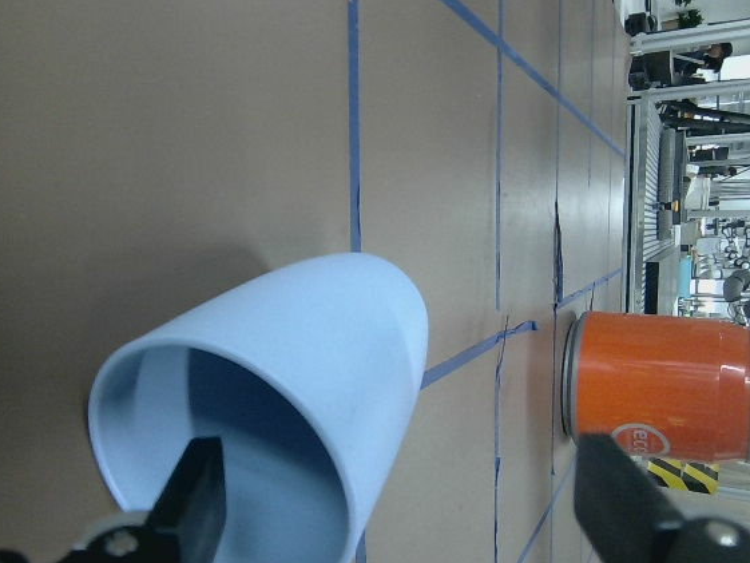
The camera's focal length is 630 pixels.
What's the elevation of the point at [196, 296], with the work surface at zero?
About 0.0cm

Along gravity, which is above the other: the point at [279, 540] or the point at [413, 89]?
The point at [279, 540]

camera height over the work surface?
About 14.7cm

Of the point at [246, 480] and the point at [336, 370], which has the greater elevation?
The point at [336, 370]

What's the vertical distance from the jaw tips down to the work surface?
About 8.2cm

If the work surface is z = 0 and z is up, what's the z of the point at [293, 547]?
About 5.2cm

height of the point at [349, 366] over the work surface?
About 6.9cm

